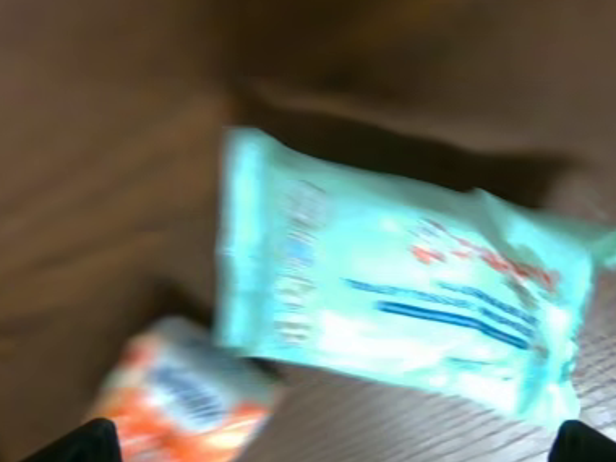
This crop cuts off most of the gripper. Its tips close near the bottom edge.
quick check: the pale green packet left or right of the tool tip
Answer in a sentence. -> I'd say right.
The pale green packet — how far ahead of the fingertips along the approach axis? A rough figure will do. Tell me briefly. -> 7 centimetres forward.
